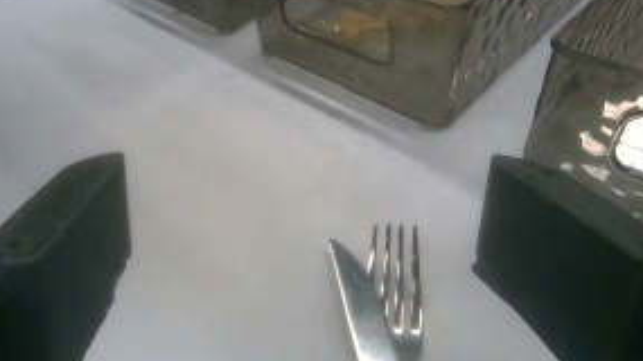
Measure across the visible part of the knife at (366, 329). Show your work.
Real span: about 1.4 cm
Opposite edges: (350, 334), (385, 324)
Span in pixels = sqrt((385 - 350)^2 + (334 - 324)^2) = 36 px
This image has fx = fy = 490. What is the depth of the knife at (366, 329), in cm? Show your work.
Distance from the camera = focal length * real span / span in pixels = 490 * 1.4 / 36 = 19.1 cm
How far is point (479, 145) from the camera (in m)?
0.263
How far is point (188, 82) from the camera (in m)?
0.346
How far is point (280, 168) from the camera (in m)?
0.272
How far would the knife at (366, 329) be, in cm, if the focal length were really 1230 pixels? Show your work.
Distance from the camera = focal length * real span / span in pixels = 1230 * 1.4 / 36 = 47.8 cm
